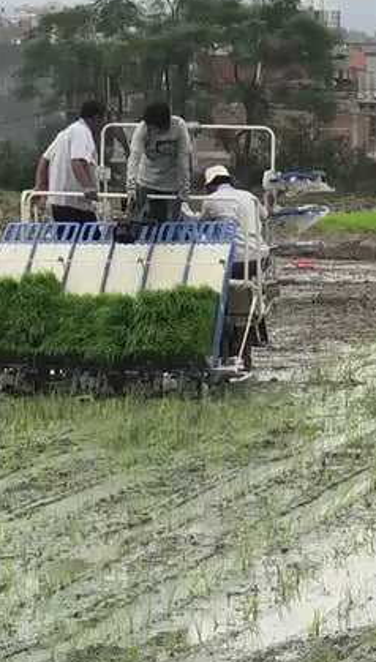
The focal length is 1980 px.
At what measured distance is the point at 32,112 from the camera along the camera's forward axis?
71.7 meters

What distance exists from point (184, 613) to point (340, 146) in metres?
51.4

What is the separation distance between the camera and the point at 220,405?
1261 cm

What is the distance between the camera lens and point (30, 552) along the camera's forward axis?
7.96m

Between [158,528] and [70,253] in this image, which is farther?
[70,253]

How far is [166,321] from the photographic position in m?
12.9

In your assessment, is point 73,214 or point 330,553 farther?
point 73,214

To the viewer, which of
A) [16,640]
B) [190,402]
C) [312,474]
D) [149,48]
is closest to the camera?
[16,640]

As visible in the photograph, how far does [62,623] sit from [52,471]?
335cm

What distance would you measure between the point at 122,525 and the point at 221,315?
4610 millimetres

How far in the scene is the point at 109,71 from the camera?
193 feet

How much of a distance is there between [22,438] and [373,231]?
81.5 ft

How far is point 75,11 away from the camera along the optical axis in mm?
62313

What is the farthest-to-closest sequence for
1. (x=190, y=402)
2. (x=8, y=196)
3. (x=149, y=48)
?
(x=149, y=48)
(x=8, y=196)
(x=190, y=402)

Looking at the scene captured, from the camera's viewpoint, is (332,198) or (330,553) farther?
(332,198)

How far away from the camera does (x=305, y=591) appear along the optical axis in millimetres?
7358

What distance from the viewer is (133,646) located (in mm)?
6360

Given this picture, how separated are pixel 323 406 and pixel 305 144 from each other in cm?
4477

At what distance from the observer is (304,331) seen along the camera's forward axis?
18968mm

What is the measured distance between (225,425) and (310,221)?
3.83 metres

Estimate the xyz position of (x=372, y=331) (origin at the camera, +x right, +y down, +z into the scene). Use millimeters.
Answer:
(1755, 0, 18887)

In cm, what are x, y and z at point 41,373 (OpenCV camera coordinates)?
(-100, 29, 1344)

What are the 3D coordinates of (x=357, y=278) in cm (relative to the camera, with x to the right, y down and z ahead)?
(230, -71, 2682)
